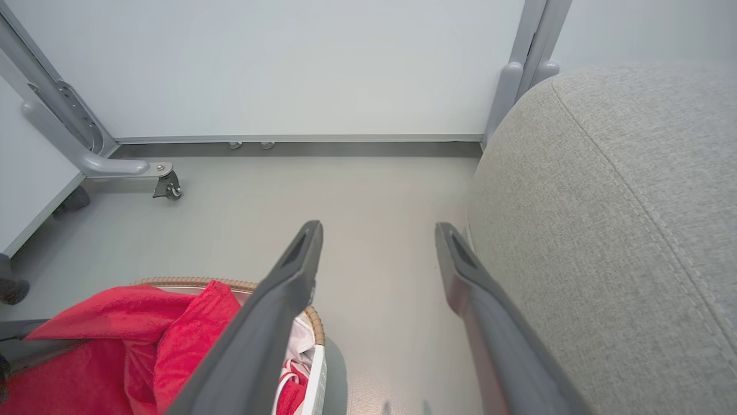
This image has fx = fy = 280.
<question>Quick one: the spot at pixel <652, 379> or the spot at pixel <254, 62>, which is farther out from the camera?</question>
<answer>spot at pixel <254, 62></answer>
<question>What's the depth of the spot at pixel <316, 47> in this frame in inches? Roughly is fine.</question>
<answer>20</answer>
<question>Which has the larger depth value, the spot at pixel <254, 21> or the spot at pixel <315, 318>?</question>
<answer>spot at pixel <254, 21></answer>
